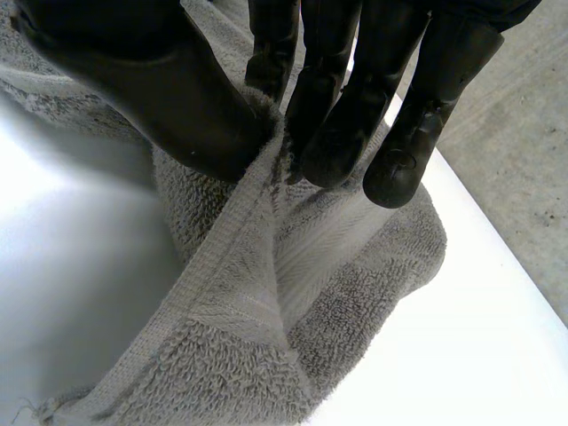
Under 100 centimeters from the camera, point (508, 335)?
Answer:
yep
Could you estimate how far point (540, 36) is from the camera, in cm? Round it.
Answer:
54 centimeters
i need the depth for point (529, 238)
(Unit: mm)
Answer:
563 millimeters
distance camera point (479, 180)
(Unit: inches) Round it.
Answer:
24 inches
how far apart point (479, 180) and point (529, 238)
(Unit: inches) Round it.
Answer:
5 inches
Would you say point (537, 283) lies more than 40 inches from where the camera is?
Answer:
nope
